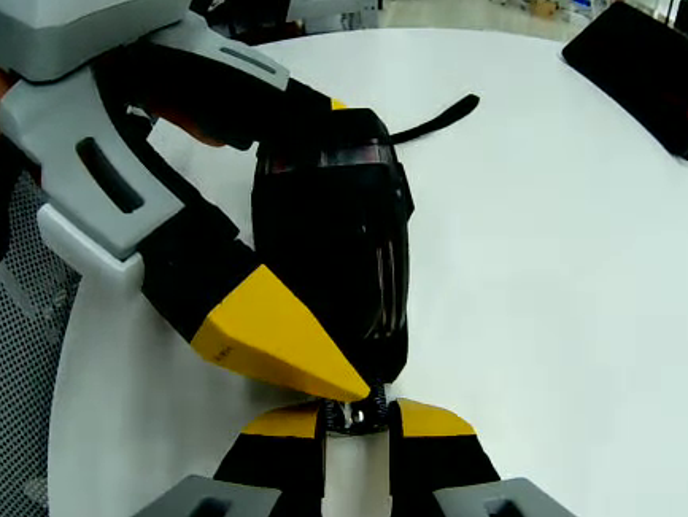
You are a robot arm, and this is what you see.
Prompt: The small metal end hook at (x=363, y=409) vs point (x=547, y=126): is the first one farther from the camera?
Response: nope

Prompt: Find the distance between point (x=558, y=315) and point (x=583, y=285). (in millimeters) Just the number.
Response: 26

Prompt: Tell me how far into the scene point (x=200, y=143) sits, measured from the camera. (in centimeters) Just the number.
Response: 25.9

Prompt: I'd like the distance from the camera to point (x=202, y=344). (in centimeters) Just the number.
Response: 8.0

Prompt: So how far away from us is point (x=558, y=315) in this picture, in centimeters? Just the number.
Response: 13.9

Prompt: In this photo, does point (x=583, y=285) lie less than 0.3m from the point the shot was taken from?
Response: yep

